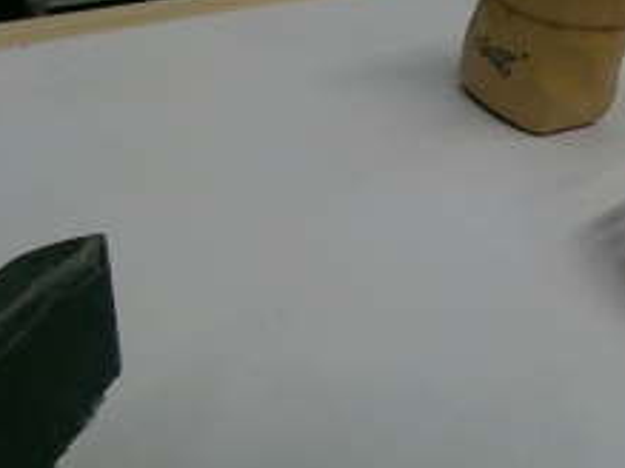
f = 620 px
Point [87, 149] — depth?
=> 28.3 centimetres, roughly.
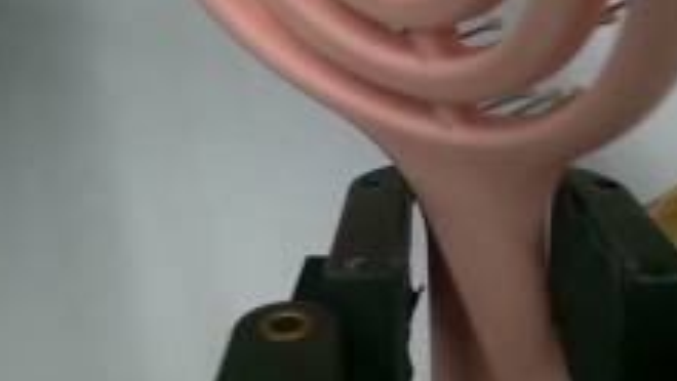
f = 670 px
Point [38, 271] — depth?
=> 26.0 centimetres, roughly.
